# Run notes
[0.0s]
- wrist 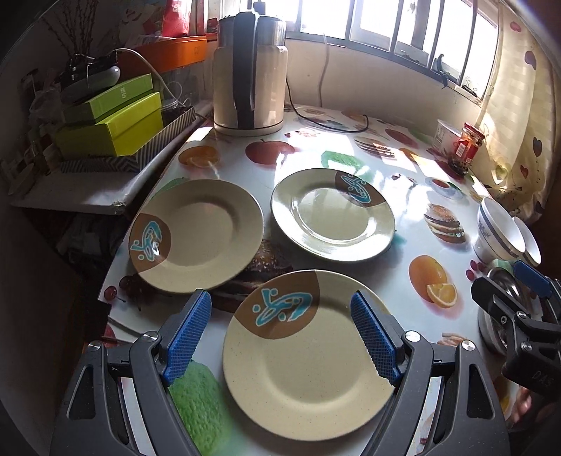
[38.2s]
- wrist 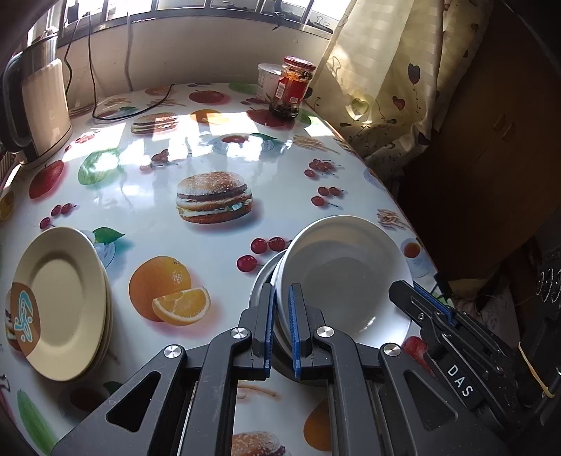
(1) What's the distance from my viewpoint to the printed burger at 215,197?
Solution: Depth: 250mm.
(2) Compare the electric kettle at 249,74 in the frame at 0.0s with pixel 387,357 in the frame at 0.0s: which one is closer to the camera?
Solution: It looks like pixel 387,357 in the frame at 0.0s is nearer.
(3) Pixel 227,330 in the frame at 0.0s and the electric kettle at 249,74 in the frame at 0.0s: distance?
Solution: It comes to 307mm.
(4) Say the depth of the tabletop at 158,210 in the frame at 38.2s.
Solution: The camera is 218mm from the tabletop at 158,210 in the frame at 38.2s.
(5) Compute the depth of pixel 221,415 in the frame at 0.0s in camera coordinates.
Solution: It's roughly 120mm from the lens.
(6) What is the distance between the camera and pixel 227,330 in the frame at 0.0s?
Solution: That's 153mm.
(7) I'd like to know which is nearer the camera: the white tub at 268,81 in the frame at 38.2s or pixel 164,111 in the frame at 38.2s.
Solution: Pixel 164,111 in the frame at 38.2s is closer to the camera.
